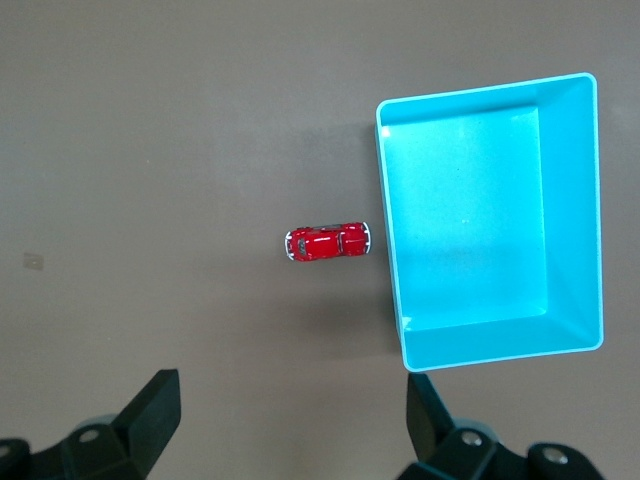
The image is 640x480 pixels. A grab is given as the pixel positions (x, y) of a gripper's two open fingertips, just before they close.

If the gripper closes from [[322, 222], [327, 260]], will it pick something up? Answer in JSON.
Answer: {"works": true}

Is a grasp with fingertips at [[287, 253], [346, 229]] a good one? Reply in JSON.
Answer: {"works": false, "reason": "finger_hits_object"}

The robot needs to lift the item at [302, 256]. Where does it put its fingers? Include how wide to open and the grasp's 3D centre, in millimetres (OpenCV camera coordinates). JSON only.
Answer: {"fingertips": [[324, 219], [329, 262]], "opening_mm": 59, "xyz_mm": [6, -1, 529]}

